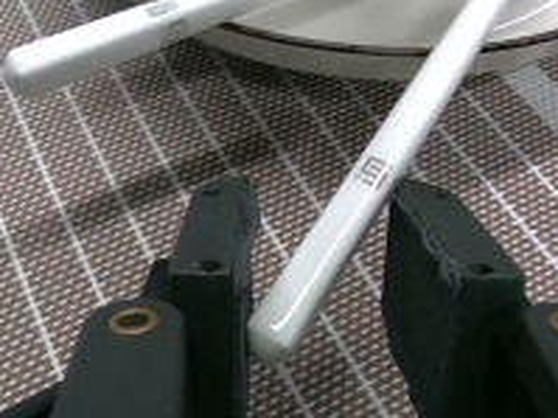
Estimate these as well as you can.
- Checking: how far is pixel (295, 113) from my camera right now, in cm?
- I'd say 15.1 cm.
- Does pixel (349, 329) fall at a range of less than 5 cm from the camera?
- Nope.
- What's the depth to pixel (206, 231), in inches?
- I'd estimate 3.3 in.
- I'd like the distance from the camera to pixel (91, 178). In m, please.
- Estimated at 0.139 m.
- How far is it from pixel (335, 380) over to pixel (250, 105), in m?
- My estimate is 0.071 m.
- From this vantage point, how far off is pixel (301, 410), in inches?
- 4.5 in or so.
